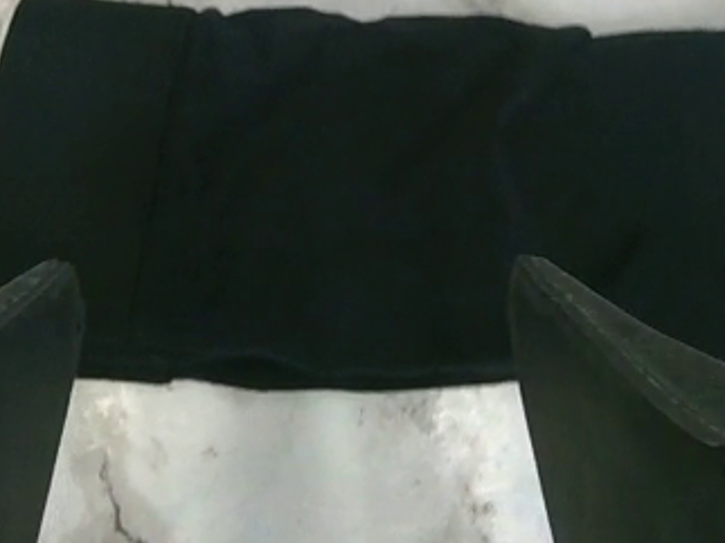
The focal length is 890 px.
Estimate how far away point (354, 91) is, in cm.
19.8
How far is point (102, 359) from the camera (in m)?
0.21
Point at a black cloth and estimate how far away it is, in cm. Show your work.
Location: (289, 197)
Endpoints: (468, 382), (486, 20)
Span in the image = √((486 - 468)² + (382 - 20)²) = 362 px
Physical span ≈ 8.3 cm
Distance from the camera = focal length · physical span / span in the image = 890 · 8.3 / 362 = 20.4 cm
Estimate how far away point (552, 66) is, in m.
0.20
